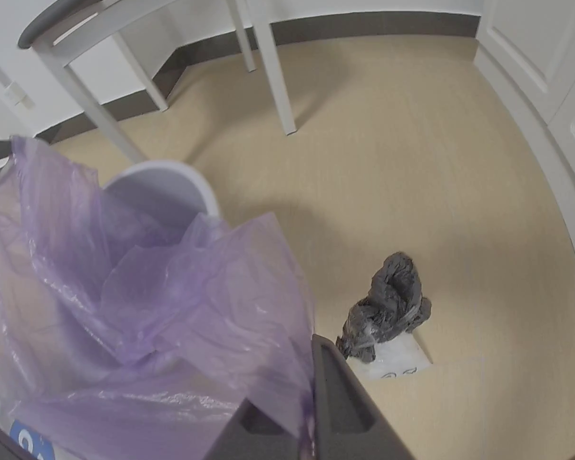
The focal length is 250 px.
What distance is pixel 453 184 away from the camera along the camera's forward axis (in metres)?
0.418

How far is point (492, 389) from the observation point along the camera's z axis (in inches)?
10.45

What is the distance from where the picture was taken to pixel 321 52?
70.5cm

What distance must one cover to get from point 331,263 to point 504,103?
64.3 centimetres

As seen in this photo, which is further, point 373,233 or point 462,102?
point 462,102

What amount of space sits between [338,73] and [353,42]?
0.227 meters

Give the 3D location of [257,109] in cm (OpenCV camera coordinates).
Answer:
(-8.5, -32.7, 62.6)

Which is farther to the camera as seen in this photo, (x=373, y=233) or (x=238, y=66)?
(x=238, y=66)

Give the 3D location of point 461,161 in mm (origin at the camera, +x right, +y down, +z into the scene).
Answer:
(366, -141, 433)

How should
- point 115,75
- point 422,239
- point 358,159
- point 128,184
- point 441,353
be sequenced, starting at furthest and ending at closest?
point 115,75 > point 358,159 > point 422,239 > point 441,353 > point 128,184

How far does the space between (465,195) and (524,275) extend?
0.611ft

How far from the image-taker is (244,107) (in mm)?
643

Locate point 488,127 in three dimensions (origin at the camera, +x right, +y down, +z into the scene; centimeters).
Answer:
(48.3, -24.1, 45.1)

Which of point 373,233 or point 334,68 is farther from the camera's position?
point 334,68

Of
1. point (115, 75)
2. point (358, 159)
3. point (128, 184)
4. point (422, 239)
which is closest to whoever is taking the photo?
point (128, 184)

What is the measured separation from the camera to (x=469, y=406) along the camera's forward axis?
267 millimetres

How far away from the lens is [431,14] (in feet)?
1.923

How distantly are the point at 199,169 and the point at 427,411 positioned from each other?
655mm

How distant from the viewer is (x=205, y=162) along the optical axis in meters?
0.579

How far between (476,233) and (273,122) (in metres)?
0.520

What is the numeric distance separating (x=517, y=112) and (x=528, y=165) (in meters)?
0.159

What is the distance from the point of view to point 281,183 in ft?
1.650

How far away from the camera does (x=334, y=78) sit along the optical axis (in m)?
0.626
